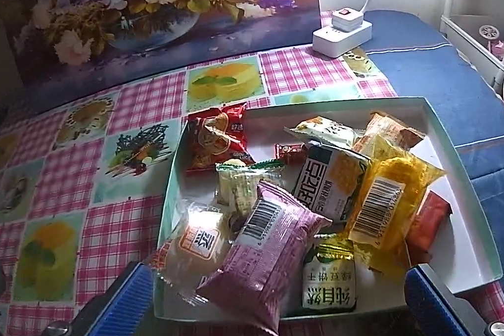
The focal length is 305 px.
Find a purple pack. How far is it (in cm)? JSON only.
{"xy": [266, 252], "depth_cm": 19.9}
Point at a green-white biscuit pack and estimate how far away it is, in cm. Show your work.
Location: (330, 277)
Endpoints: (302, 273), (356, 273)
Span in pixels = 356 - 302 = 54 px
Actual span ≈ 4.1 cm
Depth = focal length · actual span / span in pixels = 305 · 4.1 / 54 = 23.2 cm
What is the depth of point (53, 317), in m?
0.233
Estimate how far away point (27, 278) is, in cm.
26.3
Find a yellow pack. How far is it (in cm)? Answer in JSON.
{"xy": [389, 203], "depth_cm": 19.8}
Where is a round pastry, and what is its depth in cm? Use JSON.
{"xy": [196, 242], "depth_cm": 22.2}
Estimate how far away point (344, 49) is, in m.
0.449
